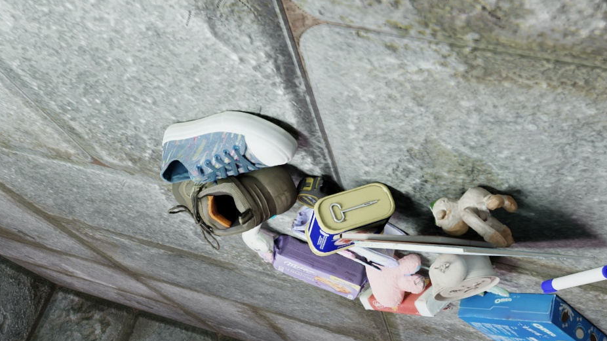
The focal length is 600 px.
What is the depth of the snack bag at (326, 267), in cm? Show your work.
Opposite edges: (274, 250), (365, 285)
Real size across the line of sight: about 19.3 cm
Size in pixels = sqrt((365 - 274)^2 + (285 - 250)^2) = 97 px
Distance = focal length * real size / size in pixels = 600 * 19.3 / 97 = 119.4 cm
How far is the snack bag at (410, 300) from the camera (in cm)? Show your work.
Opposite edges: (358, 296), (449, 303)
Real size across the line of sight: about 17.0 cm
Size in pixels = sqrt((449 - 358)^2 + (303 - 296)^2) = 91 px
Distance = focal length * real size / size in pixels = 600 * 17.0 / 91 = 112.1 cm
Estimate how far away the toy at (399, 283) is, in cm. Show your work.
Opposite edges: (372, 292), (424, 277)
Real size across the line of sight: about 9.5 cm
Size in pixels = sqrt((424 - 372)^2 + (292 - 277)^2) = 54 px
Distance = focal length * real size / size in pixels = 600 * 9.5 / 54 = 105.6 cm
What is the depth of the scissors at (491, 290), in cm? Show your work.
Opposite edges: (421, 268), (509, 293)
Real size across the line of sight: about 15.8 cm
Size in pixels = sqrt((509 - 421)^2 + (293 - 268)^2) = 91 px
Distance = focal length * real size / size in pixels = 600 * 15.8 / 91 = 104.2 cm
